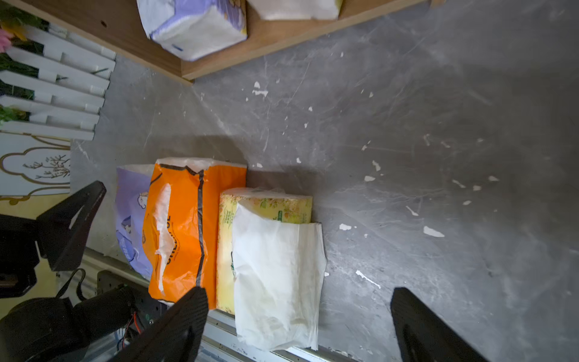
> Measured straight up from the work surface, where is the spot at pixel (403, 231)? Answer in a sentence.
It's 0.0 centimeters up.
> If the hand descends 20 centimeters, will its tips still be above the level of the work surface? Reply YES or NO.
NO.
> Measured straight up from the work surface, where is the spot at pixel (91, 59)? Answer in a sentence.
It's 3.1 centimeters up.
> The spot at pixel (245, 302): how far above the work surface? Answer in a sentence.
Its height is 7.2 centimeters.
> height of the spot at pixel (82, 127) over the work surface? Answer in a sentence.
Its height is 1.8 centimeters.
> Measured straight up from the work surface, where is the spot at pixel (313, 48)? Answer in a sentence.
Its height is 0.0 centimeters.
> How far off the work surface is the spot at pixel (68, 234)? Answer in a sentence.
It's 12.9 centimeters up.
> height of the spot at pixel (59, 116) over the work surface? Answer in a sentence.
It's 5.1 centimeters up.
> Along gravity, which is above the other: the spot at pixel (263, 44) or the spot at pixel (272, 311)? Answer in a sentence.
It's the spot at pixel (272, 311).
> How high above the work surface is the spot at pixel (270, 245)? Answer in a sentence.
It's 6.9 centimeters up.
